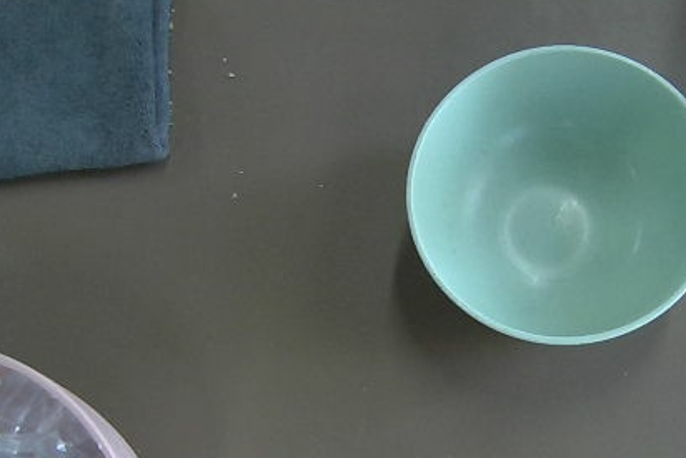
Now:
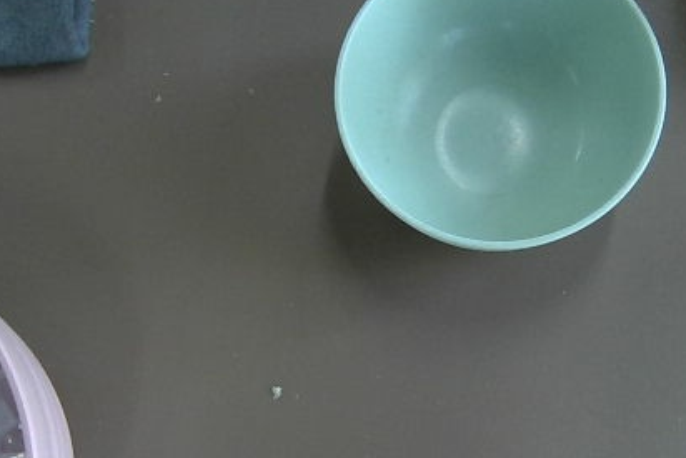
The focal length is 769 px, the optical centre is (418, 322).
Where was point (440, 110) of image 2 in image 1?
[502, 202]
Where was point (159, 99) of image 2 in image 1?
[235, 195]
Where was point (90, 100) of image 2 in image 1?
[172, 198]
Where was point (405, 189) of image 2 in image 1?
[472, 281]
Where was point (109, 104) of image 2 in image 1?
[189, 201]
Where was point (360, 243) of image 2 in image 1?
[428, 329]
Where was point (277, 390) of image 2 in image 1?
out of view
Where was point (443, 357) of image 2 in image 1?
[511, 438]
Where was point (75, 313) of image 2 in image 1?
[162, 401]
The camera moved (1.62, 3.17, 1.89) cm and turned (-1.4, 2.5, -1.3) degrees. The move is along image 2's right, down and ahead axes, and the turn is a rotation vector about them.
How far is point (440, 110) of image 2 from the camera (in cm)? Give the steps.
Same point in image 1: (502, 202)
Lens distortion: small
Corrected for the turn = (502, 202) rotated by (1.4, -2.5, 1.3) degrees = (471, 185)
Shift in y = 185 - 110 = 75 px
Pixels from centre = 185 - 322 = -137 px
Depth = (focal length * move down - pixels from centre * move ahead) / shift = (769 * 3.17 - (-137) * 1.89) / 75 = (2437.73 - (-258.93)) / 75 = 2696.66 / 75 = 36.0 cm
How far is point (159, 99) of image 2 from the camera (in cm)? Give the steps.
Same point in image 1: (235, 195)
Lens distortion: small
Corrected for the turn = (235, 195) rotated by (1.4, -2.5, 1.3) degrees = (201, 169)
Shift in y = 169 - 99 = 70 px
Pixels from centre = 169 - 322 = -153 px
Depth = (focal length * move down - pixels from centre * move ahead) / shift = (769 * 3.17 - (-153) * 1.89) / 70 = (2437.73 - (-289.17)) / 70 = 2726.9 / 70 = 39.0 cm
